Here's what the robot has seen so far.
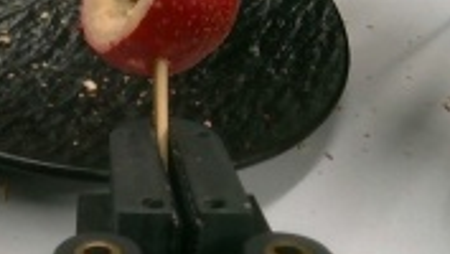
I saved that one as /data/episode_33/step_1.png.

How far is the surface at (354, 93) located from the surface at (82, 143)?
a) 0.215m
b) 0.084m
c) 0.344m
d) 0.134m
d) 0.134m
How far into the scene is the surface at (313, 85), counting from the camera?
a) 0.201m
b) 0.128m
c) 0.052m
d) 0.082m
a) 0.201m
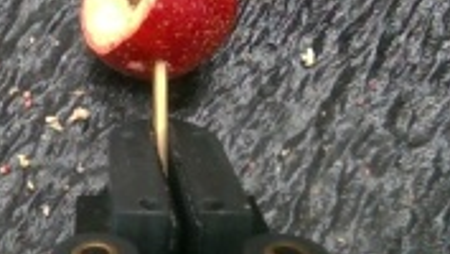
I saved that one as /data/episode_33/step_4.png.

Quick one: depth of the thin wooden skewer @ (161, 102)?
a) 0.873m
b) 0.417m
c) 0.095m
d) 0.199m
c) 0.095m
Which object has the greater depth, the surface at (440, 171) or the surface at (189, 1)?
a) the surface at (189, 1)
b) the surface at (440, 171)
b) the surface at (440, 171)
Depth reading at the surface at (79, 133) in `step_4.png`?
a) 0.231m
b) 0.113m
b) 0.113m
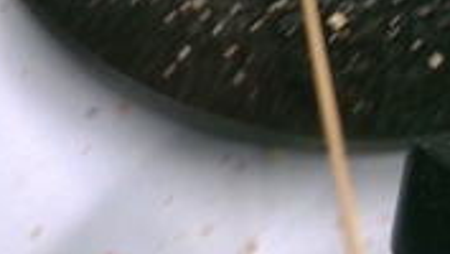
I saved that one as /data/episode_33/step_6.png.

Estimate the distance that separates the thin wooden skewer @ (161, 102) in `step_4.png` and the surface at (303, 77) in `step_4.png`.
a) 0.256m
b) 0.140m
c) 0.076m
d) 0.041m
d) 0.041m
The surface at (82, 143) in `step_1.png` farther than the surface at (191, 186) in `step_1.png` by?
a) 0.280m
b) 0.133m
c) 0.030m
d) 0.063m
d) 0.063m
